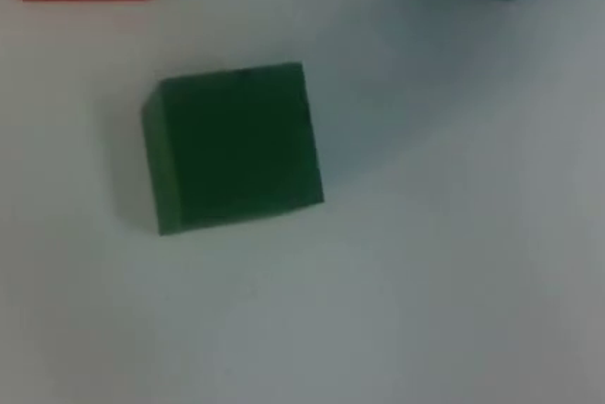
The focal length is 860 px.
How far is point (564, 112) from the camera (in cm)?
36.8
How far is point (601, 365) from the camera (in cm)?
36.1
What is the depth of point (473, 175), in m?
0.355
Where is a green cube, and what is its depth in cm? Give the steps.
Pixel: (230, 144)
Edge pixels: (148, 159), (312, 133)
Size in the image = sqrt((312 - 148)**2 + (159 - 133)**2) = 166 px
True size ~ 6.0 cm
Distance from the camera = focal length * true size / size in the image = 860 * 6.0 / 166 = 31.1 cm
